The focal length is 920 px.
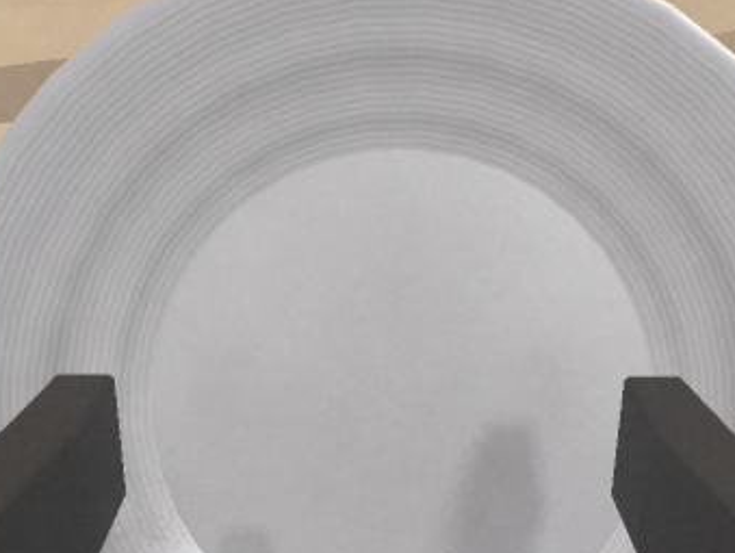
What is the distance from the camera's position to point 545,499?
0.17m

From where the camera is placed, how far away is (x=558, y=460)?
0.17m

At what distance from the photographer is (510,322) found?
0.17 m

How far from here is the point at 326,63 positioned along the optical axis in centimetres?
16.9

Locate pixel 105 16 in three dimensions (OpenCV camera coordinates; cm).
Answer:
(-5.2, -5.1, 18.2)

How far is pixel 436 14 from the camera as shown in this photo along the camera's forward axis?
0.17 m

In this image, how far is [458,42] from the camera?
0.546 feet

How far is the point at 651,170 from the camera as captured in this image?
167 millimetres

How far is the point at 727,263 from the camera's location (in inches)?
6.53

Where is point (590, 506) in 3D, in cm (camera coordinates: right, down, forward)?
(4.3, 4.4, 17.5)
